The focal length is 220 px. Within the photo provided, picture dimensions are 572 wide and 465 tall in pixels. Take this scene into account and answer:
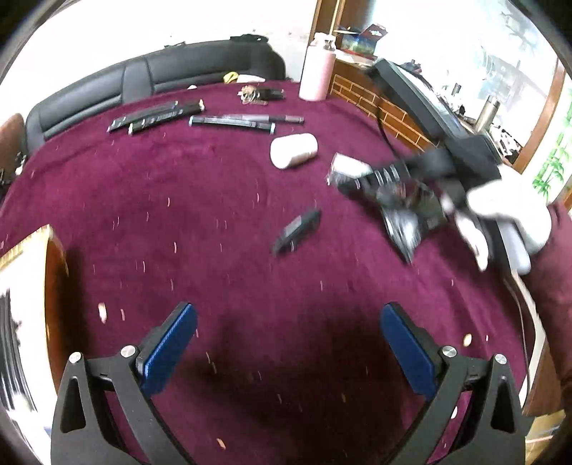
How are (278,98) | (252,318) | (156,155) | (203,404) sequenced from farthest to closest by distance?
1. (278,98)
2. (156,155)
3. (252,318)
4. (203,404)

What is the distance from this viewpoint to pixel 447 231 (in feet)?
0.813

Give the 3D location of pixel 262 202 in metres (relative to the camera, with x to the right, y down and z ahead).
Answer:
(-0.025, -0.041, 0.222)

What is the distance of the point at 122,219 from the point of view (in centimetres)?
18.1

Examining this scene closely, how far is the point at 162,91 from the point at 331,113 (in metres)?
1.112

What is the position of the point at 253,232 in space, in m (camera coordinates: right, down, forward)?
(-0.030, -0.009, 0.198)

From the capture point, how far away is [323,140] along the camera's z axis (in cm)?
32.7

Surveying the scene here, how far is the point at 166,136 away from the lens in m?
0.283

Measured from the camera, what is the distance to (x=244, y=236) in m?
0.194

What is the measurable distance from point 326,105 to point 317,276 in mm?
436

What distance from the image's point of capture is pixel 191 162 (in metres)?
0.248

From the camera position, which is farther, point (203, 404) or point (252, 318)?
point (252, 318)

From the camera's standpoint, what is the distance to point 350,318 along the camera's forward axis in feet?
0.531

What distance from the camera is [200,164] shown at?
246mm

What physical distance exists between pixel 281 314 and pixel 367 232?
127mm

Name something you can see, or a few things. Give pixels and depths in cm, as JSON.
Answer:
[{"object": "black sofa", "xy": [150, 82], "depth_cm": 80.9}]

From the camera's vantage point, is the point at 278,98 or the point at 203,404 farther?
the point at 278,98

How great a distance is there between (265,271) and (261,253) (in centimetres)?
1.8
